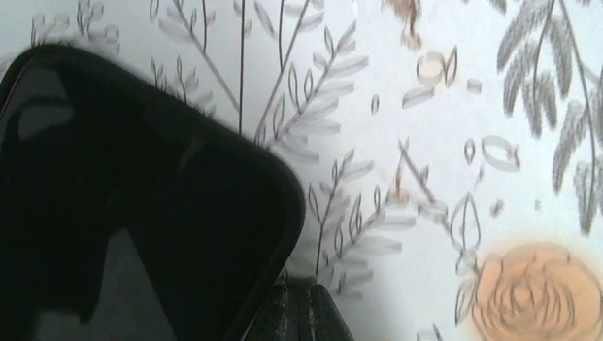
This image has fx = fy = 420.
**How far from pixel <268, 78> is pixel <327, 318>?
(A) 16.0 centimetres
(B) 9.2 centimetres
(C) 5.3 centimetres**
C

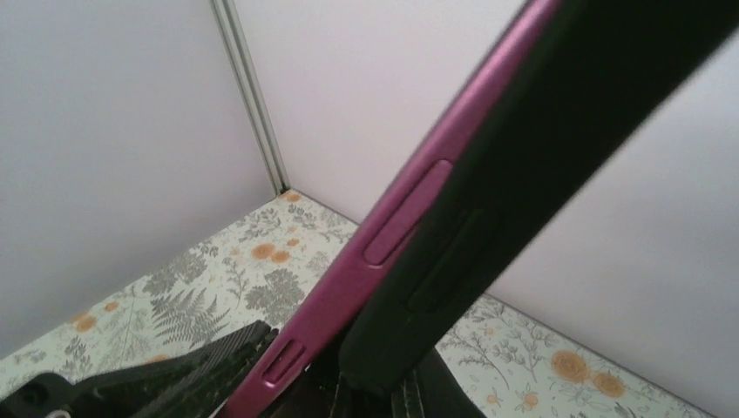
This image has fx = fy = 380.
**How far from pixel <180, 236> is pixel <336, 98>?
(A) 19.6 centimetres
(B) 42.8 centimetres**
B

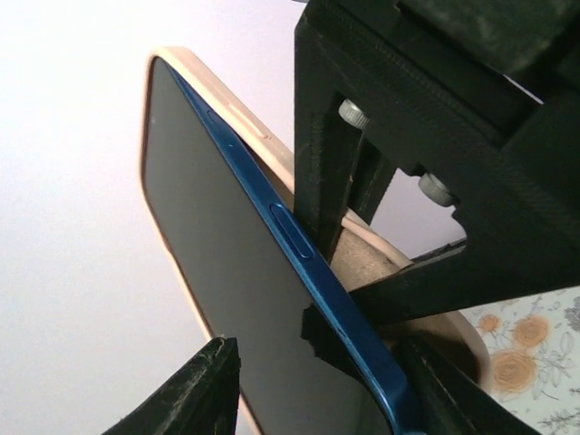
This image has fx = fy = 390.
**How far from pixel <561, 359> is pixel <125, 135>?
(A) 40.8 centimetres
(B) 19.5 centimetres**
A

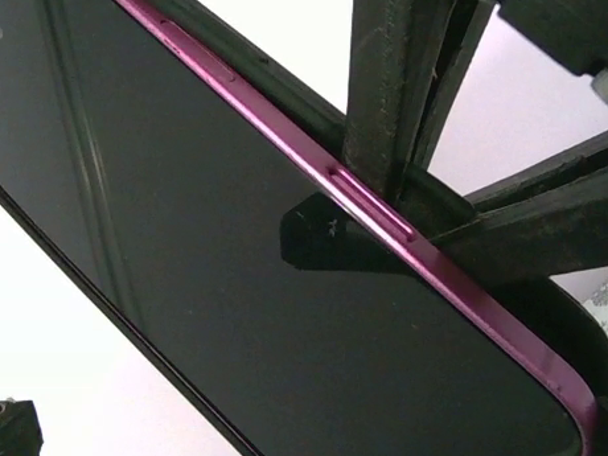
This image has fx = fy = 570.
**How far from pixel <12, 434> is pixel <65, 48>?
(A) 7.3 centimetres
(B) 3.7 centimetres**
A

